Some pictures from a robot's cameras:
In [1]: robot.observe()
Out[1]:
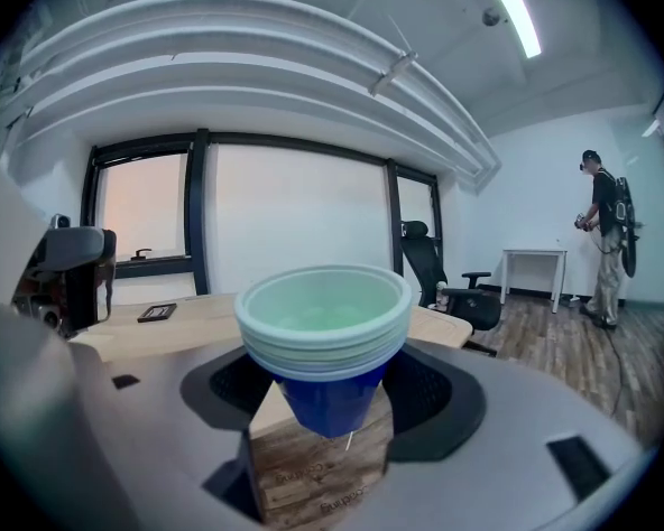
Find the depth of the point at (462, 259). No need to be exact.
188 cm
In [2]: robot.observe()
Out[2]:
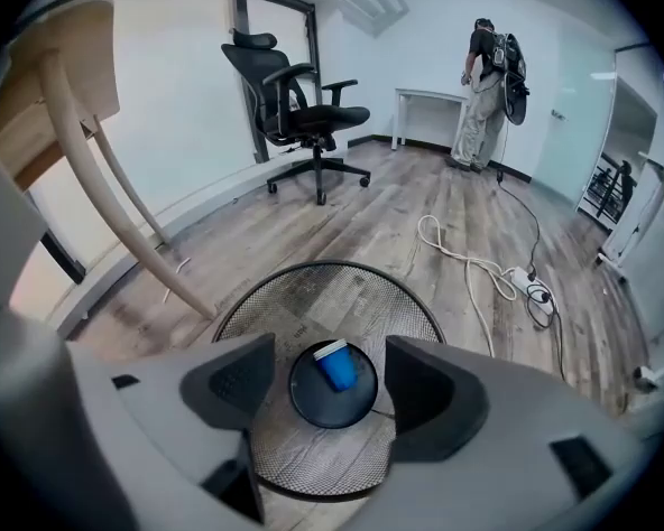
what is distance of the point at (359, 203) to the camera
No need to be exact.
85 cm
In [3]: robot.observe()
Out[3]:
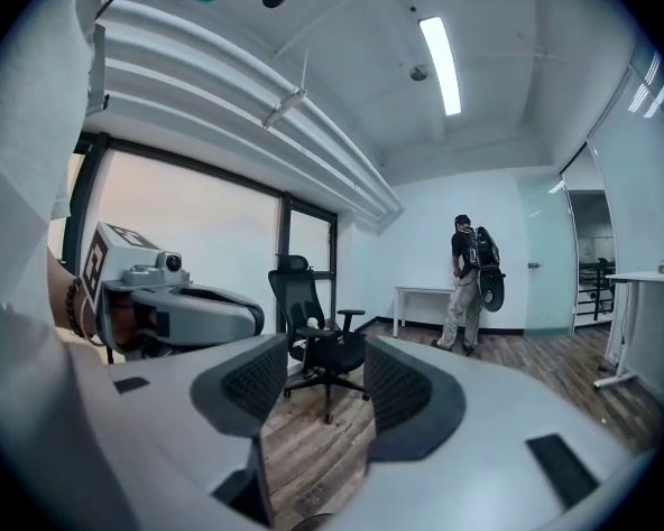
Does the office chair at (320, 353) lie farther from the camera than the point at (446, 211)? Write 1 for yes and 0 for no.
0
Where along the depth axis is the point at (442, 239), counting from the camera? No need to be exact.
242 cm
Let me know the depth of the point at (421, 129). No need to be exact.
215 cm
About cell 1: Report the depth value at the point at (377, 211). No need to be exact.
157 cm
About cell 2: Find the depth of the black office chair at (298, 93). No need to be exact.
76 cm
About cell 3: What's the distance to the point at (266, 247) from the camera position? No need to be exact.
159 cm
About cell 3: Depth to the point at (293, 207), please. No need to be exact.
179 cm
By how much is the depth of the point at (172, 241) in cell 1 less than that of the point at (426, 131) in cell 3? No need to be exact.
135 cm
